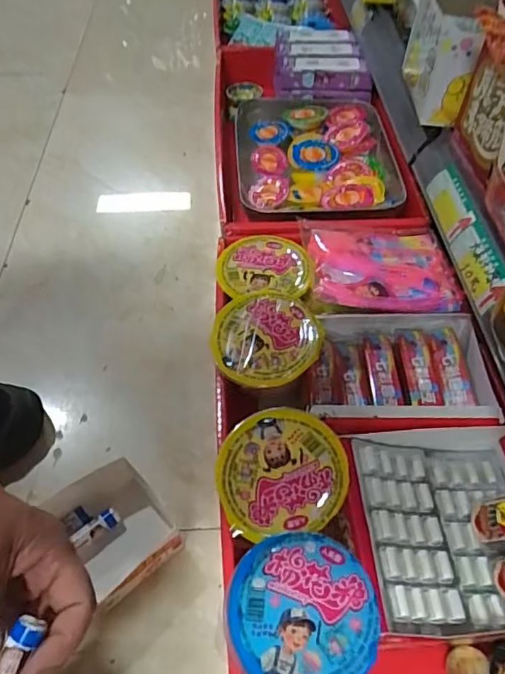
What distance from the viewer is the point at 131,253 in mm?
694

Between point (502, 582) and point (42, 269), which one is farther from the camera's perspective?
point (42, 269)

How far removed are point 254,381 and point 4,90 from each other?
2.981 feet

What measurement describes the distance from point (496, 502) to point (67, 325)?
1.561ft

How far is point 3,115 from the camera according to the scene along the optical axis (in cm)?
96.6

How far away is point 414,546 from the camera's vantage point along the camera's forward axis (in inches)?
14.26

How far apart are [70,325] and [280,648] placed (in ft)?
1.402

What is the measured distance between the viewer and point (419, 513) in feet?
1.243

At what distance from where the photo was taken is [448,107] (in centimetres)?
51.3

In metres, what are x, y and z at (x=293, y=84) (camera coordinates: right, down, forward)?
(0.060, -0.363, 0.747)

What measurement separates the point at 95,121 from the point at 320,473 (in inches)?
32.09

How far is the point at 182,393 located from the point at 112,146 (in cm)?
52.5

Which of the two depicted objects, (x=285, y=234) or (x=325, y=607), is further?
(x=285, y=234)

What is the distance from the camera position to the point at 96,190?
790 millimetres

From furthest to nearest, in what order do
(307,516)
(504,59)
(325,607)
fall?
(504,59) > (307,516) > (325,607)

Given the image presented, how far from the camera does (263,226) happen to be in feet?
1.851

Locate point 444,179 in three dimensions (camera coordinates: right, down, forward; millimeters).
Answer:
(186, -153, 506)

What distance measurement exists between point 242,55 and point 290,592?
82.0 centimetres

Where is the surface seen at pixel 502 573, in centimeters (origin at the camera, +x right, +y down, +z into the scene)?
(16.7, 15.8, 35.5)

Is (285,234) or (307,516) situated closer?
(307,516)

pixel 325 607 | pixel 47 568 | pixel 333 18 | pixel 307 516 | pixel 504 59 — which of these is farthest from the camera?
pixel 333 18

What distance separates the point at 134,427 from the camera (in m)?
0.535

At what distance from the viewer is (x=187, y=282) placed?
651 millimetres
